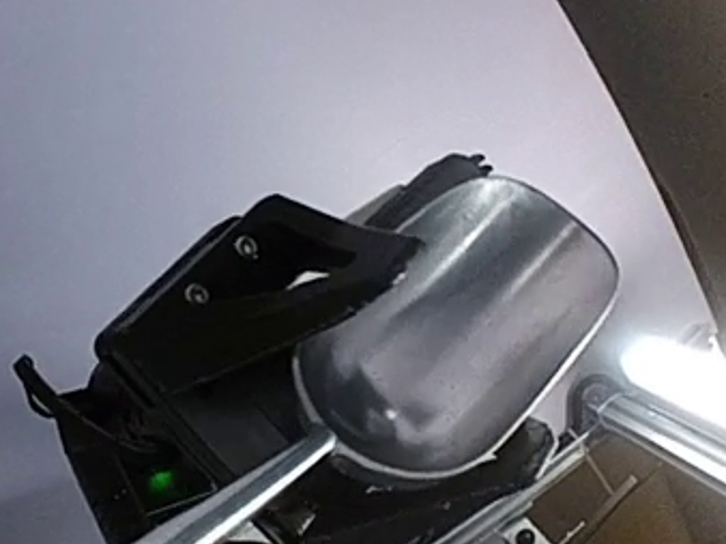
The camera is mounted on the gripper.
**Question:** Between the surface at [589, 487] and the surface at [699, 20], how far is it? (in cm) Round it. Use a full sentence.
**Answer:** The actual distance between the surface at [699, 20] and the surface at [589, 487] is close to 157 centimetres.

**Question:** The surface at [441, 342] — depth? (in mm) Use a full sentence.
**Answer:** From the viewpoint of this photo, the surface at [441, 342] is 168 millimetres away.

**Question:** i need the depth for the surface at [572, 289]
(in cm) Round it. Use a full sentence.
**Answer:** Along the camera's viewing axis, the surface at [572, 289] is 19 centimetres out.

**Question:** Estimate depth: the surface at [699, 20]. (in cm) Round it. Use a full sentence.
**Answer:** The distance between the lens and the surface at [699, 20] is 184 centimetres.

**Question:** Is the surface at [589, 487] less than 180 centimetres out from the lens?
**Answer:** yes

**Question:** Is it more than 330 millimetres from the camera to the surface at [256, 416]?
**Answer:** no

